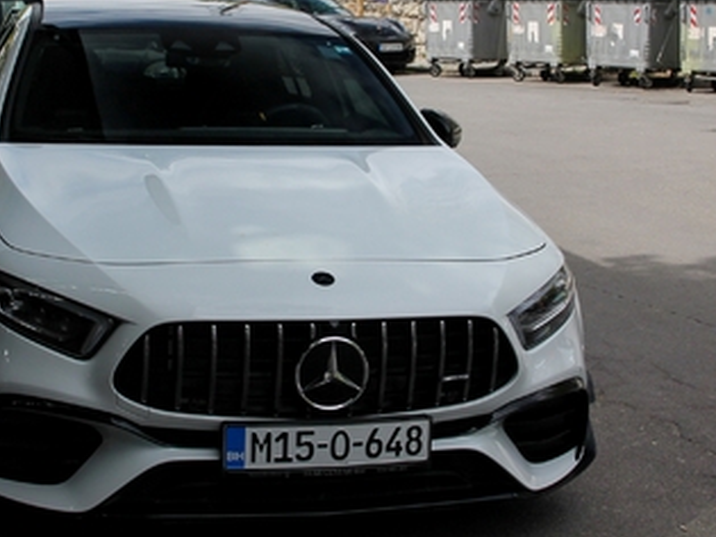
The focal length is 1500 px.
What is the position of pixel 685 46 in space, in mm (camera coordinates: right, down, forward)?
(5149, -3498, 23881)

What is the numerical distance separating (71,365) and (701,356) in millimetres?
3540

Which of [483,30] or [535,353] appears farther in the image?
[483,30]

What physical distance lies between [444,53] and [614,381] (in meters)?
22.9

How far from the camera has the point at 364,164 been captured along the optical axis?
5.09 m

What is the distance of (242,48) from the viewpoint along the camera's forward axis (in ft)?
19.3

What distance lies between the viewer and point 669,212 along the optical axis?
1063 centimetres

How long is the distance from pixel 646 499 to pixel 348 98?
6.35 ft

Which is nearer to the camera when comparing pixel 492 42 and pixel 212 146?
pixel 212 146

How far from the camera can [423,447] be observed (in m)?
4.06

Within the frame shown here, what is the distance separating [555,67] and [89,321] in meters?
23.3

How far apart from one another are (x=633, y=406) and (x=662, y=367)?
64 cm

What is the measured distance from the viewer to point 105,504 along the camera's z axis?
12.8 ft

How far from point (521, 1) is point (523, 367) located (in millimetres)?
23484

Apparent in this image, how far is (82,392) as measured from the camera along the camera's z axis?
389 cm

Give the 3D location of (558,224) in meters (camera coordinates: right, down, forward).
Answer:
(1.33, -0.30, 10.11)

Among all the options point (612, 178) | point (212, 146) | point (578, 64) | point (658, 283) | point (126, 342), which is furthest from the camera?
point (578, 64)

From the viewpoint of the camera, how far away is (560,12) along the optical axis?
26244mm

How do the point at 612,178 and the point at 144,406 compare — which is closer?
the point at 144,406

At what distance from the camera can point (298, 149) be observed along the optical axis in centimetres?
523

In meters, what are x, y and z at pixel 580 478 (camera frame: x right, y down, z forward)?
(0.73, 0.69, 5.01)

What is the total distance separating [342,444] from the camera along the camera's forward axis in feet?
13.0

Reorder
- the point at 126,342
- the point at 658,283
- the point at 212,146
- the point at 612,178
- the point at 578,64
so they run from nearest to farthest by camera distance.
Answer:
the point at 126,342, the point at 212,146, the point at 658,283, the point at 612,178, the point at 578,64
